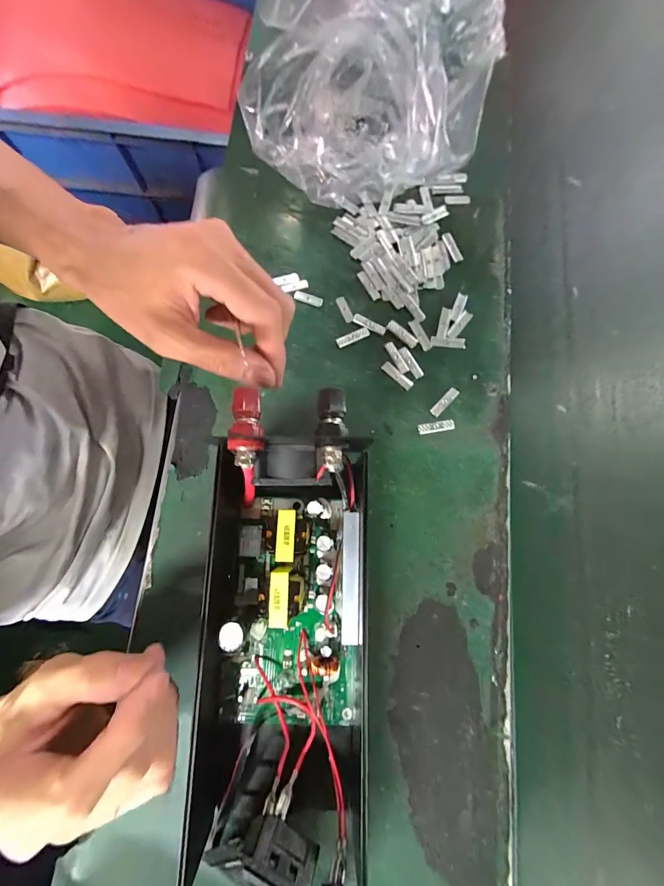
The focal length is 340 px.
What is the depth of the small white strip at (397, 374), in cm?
29.0
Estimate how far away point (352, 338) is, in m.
0.295
